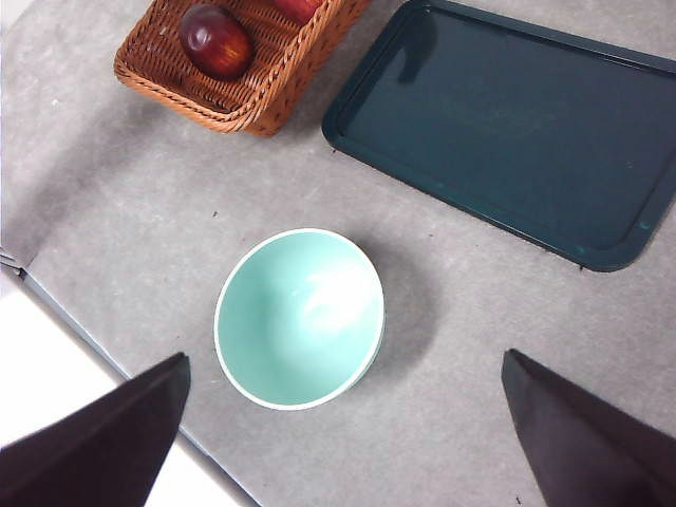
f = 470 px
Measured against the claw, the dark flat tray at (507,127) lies right.
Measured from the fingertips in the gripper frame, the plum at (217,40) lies 11.6 cm left, 9.4 cm up and 36.3 cm forward.
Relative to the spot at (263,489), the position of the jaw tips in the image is higher.
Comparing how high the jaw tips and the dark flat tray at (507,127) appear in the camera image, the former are lower.
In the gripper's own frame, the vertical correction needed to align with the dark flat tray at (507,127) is 2.9 cm up.
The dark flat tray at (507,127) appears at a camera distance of 36.6 cm.
